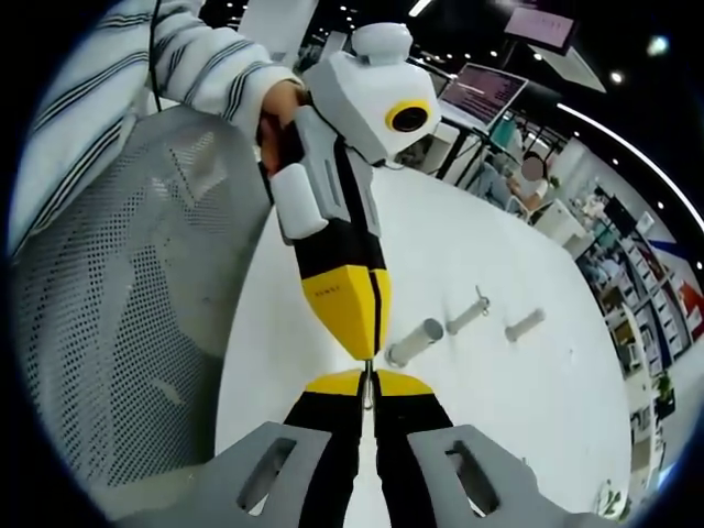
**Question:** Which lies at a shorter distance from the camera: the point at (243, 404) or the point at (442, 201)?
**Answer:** The point at (243, 404)

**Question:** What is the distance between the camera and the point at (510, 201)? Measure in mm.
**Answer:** 1757mm

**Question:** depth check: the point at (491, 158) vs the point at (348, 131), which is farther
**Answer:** The point at (491, 158)

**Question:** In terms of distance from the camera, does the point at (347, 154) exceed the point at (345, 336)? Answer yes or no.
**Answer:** Yes

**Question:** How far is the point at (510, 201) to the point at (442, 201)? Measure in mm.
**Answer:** 1790mm

